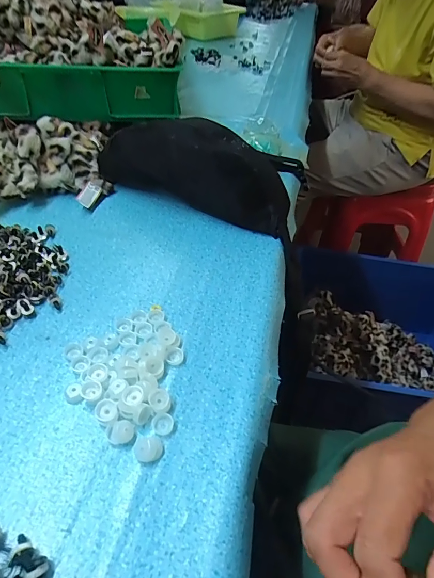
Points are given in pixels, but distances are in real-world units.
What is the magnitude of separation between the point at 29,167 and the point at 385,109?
0.88 metres

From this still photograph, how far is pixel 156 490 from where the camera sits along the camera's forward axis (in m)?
0.27

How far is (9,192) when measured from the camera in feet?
1.61

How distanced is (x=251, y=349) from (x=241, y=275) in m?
0.10

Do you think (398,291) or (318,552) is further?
(398,291)

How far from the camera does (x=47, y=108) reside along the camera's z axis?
0.60 m

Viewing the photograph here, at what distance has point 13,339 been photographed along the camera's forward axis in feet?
1.16

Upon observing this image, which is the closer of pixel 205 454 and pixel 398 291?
pixel 205 454

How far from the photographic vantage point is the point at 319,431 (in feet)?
1.52

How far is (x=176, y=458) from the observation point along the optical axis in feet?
0.93

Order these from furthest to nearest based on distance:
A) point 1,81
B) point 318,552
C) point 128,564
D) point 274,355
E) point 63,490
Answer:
point 1,81 > point 274,355 > point 63,490 > point 128,564 > point 318,552

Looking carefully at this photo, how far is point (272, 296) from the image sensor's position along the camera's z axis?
411 mm

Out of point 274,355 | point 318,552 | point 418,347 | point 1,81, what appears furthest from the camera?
point 418,347

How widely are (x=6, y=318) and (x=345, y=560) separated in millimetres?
334

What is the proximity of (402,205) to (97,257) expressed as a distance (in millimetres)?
996

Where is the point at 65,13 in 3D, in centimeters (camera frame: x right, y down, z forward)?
(-25.4, -46.4, 64.1)

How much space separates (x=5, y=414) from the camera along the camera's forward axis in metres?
0.30

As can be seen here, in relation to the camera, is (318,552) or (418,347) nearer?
(318,552)

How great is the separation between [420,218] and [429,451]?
1.12 metres

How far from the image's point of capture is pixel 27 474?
0.27 m

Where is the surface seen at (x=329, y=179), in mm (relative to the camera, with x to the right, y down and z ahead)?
(298, -290, 1012)

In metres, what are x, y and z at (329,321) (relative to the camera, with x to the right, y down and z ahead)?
(0.336, 0.098, 1.133)

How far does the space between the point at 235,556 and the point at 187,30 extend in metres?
1.52
